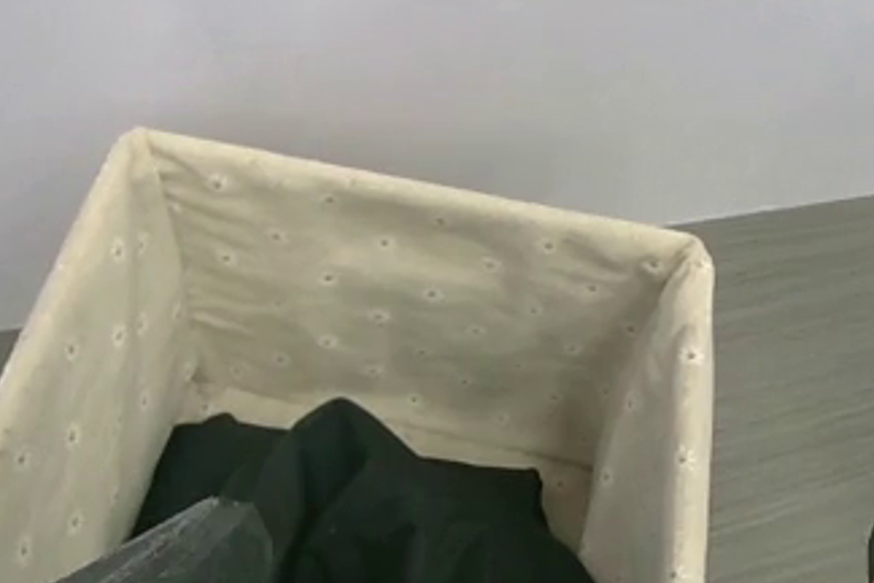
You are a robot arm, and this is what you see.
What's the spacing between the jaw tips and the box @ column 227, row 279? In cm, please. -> 38.9 cm
